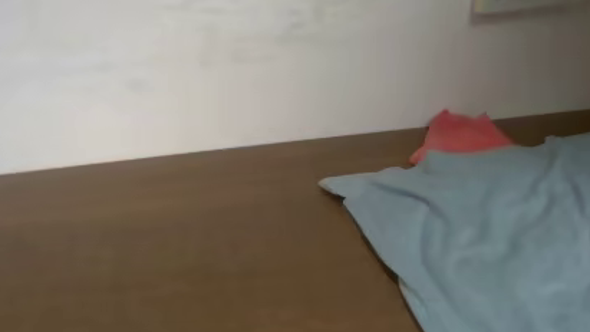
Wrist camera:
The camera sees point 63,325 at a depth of 13.1 inches.
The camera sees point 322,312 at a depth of 13.5 inches.
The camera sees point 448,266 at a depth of 14.6 inches.
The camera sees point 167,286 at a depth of 14.7 inches.
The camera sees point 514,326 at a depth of 12.2 inches.
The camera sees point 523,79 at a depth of 25.9 inches.
